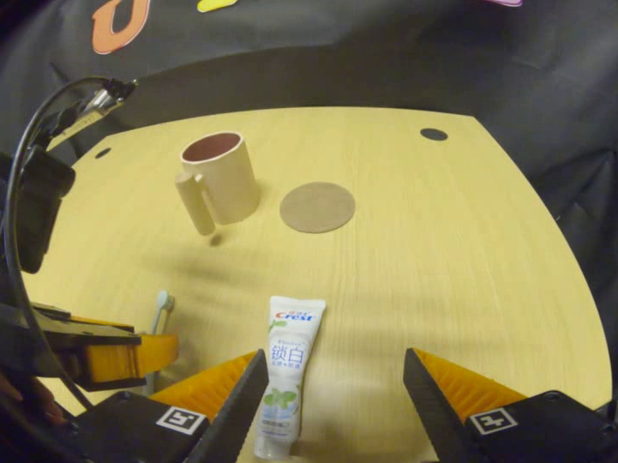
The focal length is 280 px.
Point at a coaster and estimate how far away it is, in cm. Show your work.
Position in the image: (318, 204)
Endpoints: (280, 207), (354, 207)
Span in the image = 354 − 280 = 74 px
Physical span ≈ 9.2 cm
Depth = focal length × physical span / span in the image = 280 × 9.2 / 74 = 34.8 cm
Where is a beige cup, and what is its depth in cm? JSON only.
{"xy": [215, 183], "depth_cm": 27.5}
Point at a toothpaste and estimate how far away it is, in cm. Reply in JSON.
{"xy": [295, 314], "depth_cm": 22.1}
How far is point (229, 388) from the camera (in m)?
0.098
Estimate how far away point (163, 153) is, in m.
0.451
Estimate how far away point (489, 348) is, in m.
0.211
